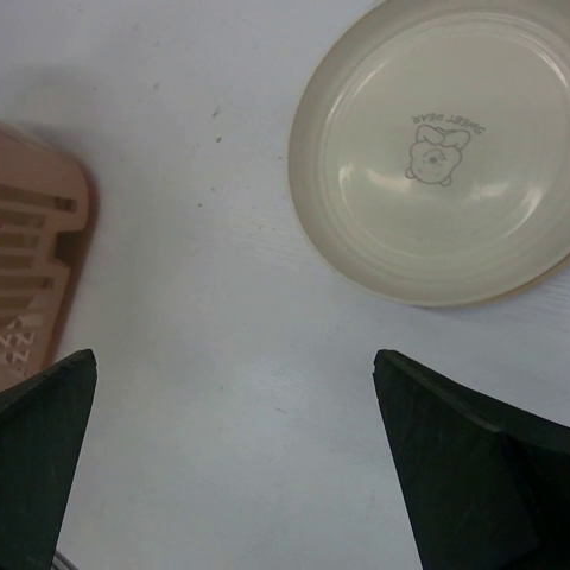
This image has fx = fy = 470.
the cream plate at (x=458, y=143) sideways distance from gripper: right by 13.6 centimeters
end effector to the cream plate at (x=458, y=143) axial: 16.8 centimeters
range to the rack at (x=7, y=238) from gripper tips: 35.4 centimeters
